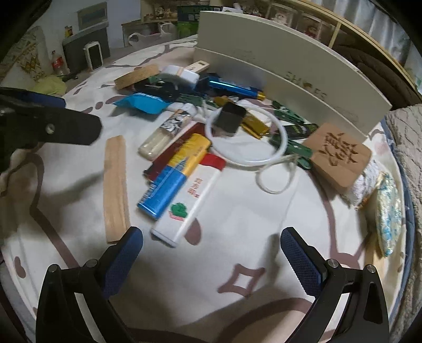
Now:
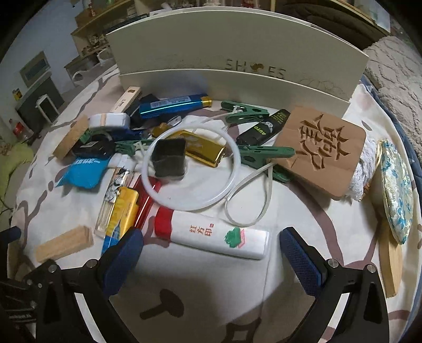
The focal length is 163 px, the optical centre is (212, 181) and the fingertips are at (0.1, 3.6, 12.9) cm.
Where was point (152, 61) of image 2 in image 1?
[230, 48]
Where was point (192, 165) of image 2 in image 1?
[241, 131]
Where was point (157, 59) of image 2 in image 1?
[234, 49]
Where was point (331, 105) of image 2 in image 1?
[352, 132]
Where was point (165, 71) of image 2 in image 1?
[236, 60]
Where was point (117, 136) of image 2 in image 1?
[182, 90]
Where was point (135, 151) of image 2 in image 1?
[201, 103]
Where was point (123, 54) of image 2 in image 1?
[207, 33]
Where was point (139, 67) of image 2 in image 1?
[216, 48]
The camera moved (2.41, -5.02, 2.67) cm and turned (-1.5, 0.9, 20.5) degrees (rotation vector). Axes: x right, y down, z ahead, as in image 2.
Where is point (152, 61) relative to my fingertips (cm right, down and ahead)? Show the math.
Same point in image 1: (230, 48)
Lens distortion: too large to triangulate
Depth ≈ 14.4 cm
Right of the camera ≈ -7.1 cm
Down from the camera ≈ -14.2 cm
From the fingertips = (right, down, depth) − fingertips = (-7.1, -14.2, 14.4) − (0.1, 3.6, 12.9) = (-7.2, -17.8, 1.5) cm
Between the fingers? no
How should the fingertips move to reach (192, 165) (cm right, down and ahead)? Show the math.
Same point in image 1: (241, 131)
Lens distortion: small
With the camera's turn undone = (241, 131) rotated by (1.5, -0.9, -20.5) degrees = (218, 120)
Shift in y = 120 − 165 = -45 px
Pixels from centre = 120 − 181 = -61 px
Depth = (focal length × move down − pixels from centre × move ahead) ÷ shift = (163 × (-5.02) − (-61) × 2.67) ÷ (-45) = (-818.26 − (-162.87)) ÷ (-45) = -655.39 ÷ (-45) = 14.6 cm
Right of the camera = (x − centre x) × depth ÷ focal length = (192 − 212) × 14.6 ÷ 163 = -1.8 cm
Down from the camera = (y − centre y) × depth ÷ focal length = (165 − 181) × 14.6 ÷ 163 = -1.4 cm
From the fingertips = (right, down, depth) − fingertips = (-1.8, -1.4, 14.6) − (0.1, 3.6, 12.9) = (-1.9, -5.0, 1.7) cm
Between the fingers? no
